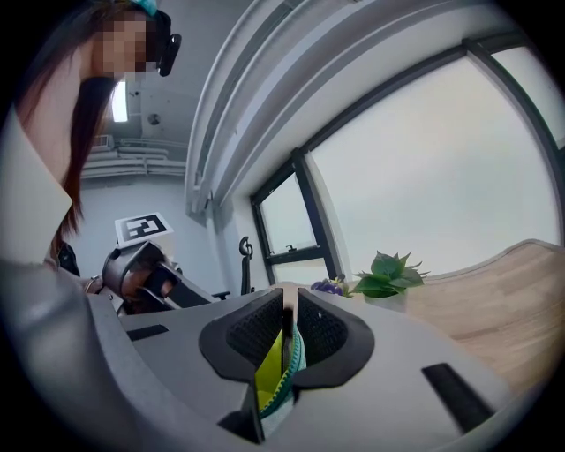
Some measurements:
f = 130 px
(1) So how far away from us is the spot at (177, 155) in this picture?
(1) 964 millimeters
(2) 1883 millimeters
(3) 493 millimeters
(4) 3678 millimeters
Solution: 2
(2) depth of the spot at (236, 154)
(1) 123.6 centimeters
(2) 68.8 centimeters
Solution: 1
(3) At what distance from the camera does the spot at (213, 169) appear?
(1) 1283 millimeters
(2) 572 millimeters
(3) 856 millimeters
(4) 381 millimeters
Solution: 1
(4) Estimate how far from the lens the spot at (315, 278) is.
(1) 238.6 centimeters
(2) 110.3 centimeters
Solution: 2
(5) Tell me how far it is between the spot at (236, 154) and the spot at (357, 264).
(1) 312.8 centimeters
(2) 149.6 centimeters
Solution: 2
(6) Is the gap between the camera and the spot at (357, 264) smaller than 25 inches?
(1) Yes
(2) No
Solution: 2
